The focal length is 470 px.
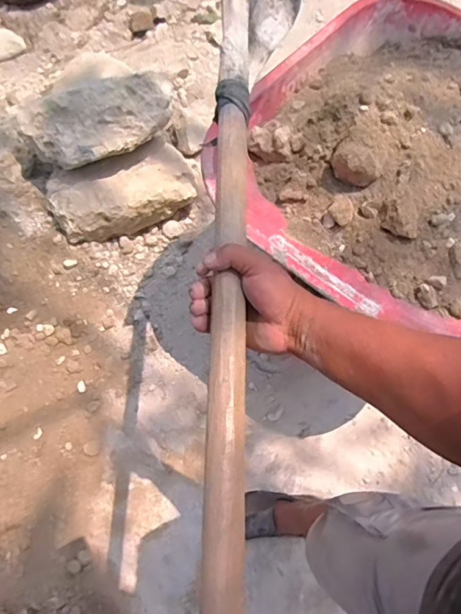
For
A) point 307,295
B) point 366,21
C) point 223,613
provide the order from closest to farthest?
point 223,613
point 307,295
point 366,21

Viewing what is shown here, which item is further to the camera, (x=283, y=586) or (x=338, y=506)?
(x=283, y=586)

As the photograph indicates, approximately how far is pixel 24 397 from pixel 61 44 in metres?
1.27

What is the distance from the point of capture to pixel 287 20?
2.540ft

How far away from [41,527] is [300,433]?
673 millimetres

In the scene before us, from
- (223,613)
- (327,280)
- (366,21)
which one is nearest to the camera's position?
(223,613)

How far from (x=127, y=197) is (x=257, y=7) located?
645 mm

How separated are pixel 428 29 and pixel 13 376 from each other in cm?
129.6

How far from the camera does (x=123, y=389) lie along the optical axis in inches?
48.77

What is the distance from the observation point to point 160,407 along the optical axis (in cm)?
123.5

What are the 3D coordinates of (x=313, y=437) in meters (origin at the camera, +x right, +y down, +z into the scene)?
(0.214, 0.339, 1.207)

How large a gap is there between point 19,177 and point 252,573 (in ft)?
3.89

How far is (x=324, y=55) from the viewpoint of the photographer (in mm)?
1016

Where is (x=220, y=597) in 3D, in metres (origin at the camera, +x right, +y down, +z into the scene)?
(-0.007, 0.216, 0.346)

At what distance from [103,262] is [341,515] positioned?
923 millimetres

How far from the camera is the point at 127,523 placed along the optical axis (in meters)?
1.14

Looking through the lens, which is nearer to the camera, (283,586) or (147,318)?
(283,586)

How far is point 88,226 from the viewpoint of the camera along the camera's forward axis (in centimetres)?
125.0

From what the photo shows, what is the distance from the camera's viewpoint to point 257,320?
0.46 meters

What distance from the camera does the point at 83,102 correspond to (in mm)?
1136

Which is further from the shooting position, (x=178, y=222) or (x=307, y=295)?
(x=178, y=222)

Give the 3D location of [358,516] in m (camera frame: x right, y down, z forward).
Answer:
(0.179, 0.293, 0.650)

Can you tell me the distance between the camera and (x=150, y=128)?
1.21 m
